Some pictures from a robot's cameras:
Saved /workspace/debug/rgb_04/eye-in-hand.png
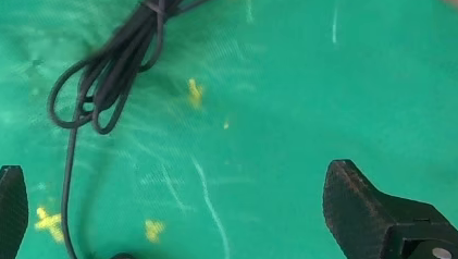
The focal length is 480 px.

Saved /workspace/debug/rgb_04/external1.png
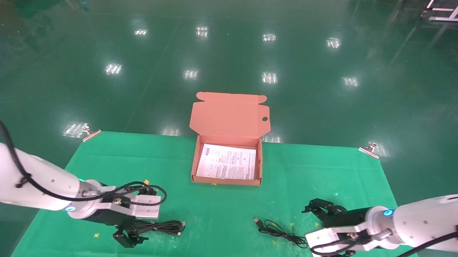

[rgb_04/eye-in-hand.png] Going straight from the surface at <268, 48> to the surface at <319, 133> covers 6.2 cm.
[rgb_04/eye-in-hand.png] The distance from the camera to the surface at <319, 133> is 28.7 cm.
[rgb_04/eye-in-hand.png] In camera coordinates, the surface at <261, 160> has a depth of 27.2 cm.
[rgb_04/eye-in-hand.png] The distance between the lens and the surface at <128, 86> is 22.1 cm.
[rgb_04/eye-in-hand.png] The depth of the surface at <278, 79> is 26.5 cm.
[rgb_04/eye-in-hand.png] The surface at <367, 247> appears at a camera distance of 13.0 cm.
